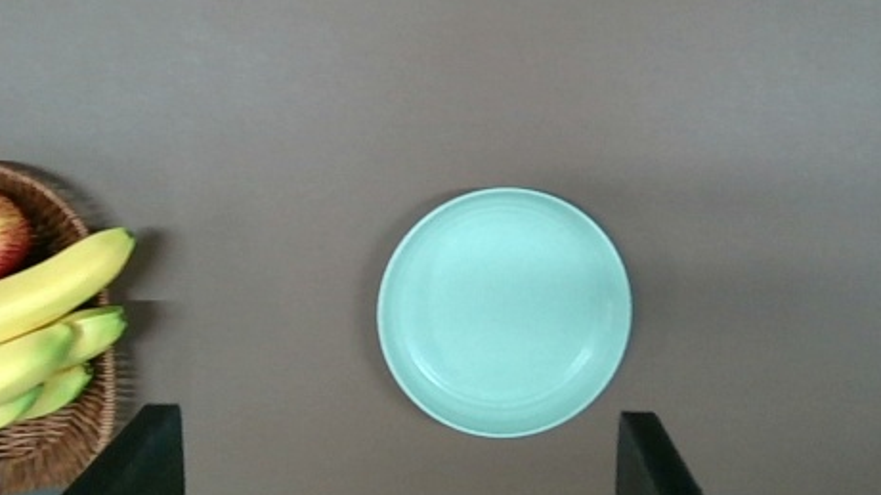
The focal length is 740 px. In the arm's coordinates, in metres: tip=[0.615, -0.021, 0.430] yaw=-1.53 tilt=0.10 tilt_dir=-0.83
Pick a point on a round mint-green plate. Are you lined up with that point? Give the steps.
Round mint-green plate: at (507, 299)
Going straight down, the gripper lands at: (394, 240)
Offset right in the picture: about 0.089 m
Offset up in the picture: about -0.049 m
Picture right, in the arm's axes = (cos(yaw), sin(yaw)) = (cos(-1.53), sin(-1.53)) = (0.041, -0.999)
Picture up, in the arm's axes = (-sin(yaw), cos(yaw)) = (0.999, 0.041)
Move = offset right * picture right + offset up * picture up = 0.089 * (0.041, -0.999) + (-0.049) * (0.999, 0.041) = (-0.045, -0.091) m
Target = tip + move = (0.615, -0.021) + (-0.045, -0.091) = (0.570, -0.112) m
Length of the move = sqrt((-0.045)^2 + (-0.091)^2) = 0.102 m
Lined up (within 0.02 m)? 0.102 >= 0.02, so no
